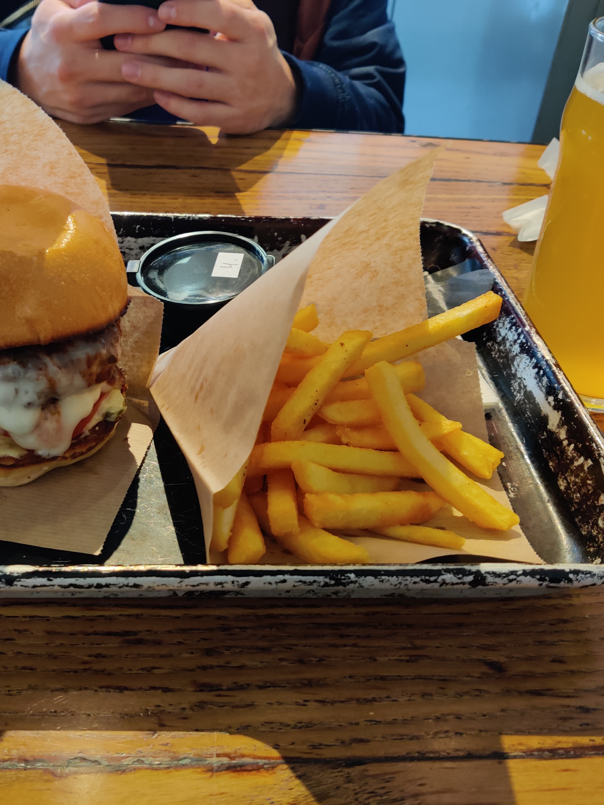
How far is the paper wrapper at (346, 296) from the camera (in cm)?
31.5
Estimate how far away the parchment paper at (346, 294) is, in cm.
31.5
